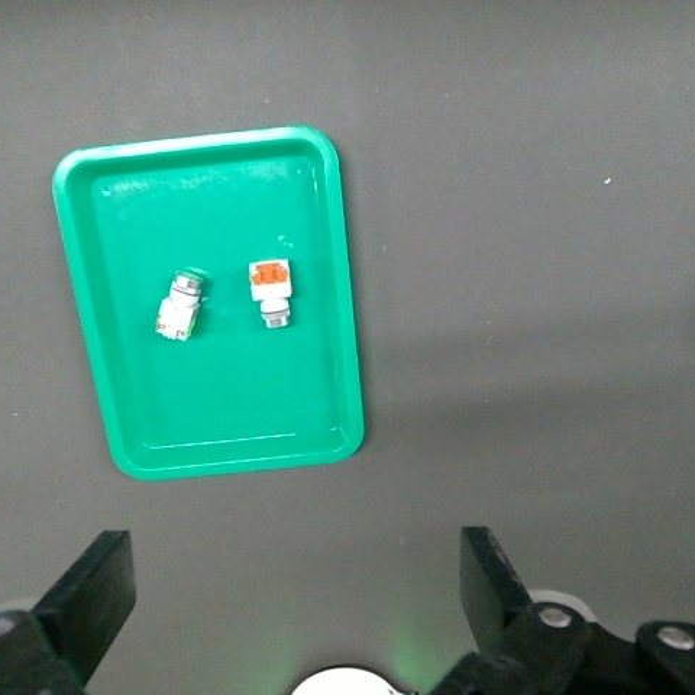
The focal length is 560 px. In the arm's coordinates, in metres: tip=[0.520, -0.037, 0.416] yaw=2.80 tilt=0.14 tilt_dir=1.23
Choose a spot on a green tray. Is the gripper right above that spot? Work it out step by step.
Green tray: pixel (245, 397)
Going straight down, the gripper lands at: (323, 321)
Gap right in the picture ≈ -0.084 m
Gap up in the picture ≈ -0.080 m
Picture right, in the arm's axes = (cos(yaw), sin(yaw)) = (cos(2.80), sin(2.80)) = (-0.942, 0.335)
Picture up, in the arm's axes = (-sin(yaw), cos(yaw)) = (-0.335, -0.942)
Move = gap right * picture right + gap up * picture up = -0.084 * (-0.942, 0.335) + (-0.080) * (-0.335, -0.942) = (0.106, 0.047) m
New position = tip + move = (0.520, -0.037) + (0.106, 0.047) = (0.626, 0.010) m
Length of the move = sqrt(0.106^2 + 0.047^2) = 0.116 m
Lined up (within 0.02 m)? 0.116 >= 0.02, so no
